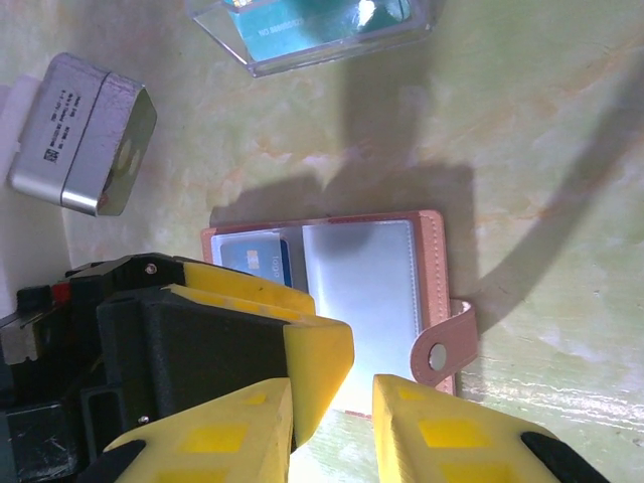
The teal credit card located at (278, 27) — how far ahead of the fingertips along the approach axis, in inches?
Around 5.9 in to go.
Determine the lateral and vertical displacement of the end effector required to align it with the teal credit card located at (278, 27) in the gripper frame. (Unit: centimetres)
It's 2.5 cm to the left and 8.8 cm up.
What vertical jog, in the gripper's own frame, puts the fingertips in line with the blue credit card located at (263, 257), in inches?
In the gripper's own frame, the vertical correction needed to align with the blue credit card located at (263, 257) is 1.1 in down.
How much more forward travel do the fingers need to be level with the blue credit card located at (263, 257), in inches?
About 5.0 in, forward only.
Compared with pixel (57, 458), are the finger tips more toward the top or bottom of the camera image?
The finger tips are nearer the top of the camera image than pixel (57, 458).
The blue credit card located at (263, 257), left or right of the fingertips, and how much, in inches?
Looks like 1.4 in to the left.
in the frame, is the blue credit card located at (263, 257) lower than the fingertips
No.
